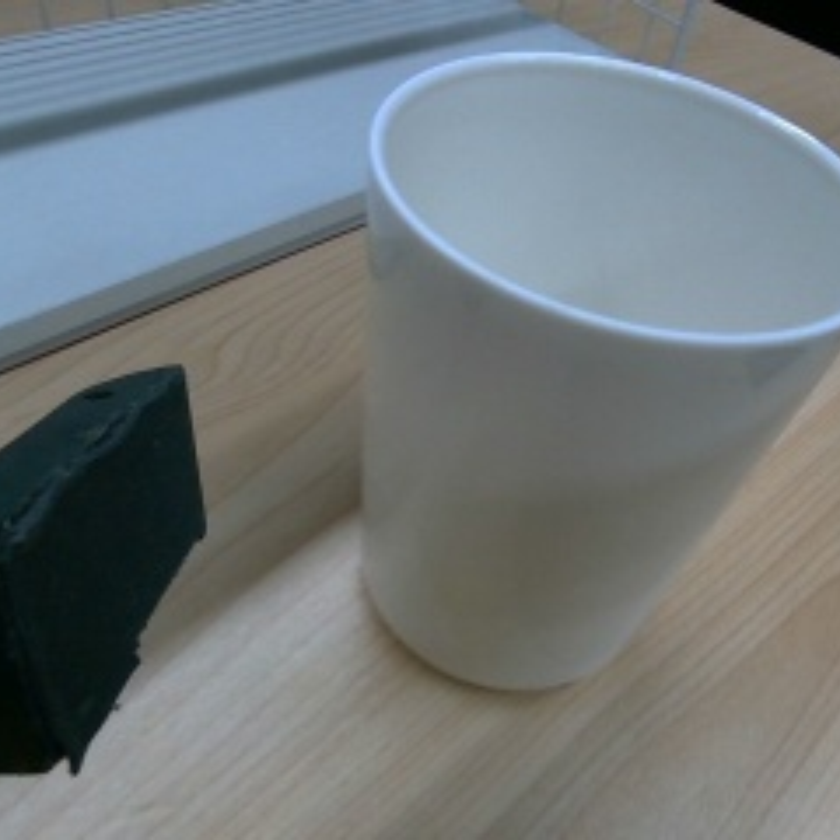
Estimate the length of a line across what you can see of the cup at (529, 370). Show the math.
Actual size: about 6.4 cm
Edge pixels: (368, 368), (820, 375)
Apparent size = sqrt((820 - 368)^2 + (375 - 368)^2) = 452 px
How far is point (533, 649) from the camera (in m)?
0.14
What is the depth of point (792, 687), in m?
0.17
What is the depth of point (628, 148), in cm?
14.1
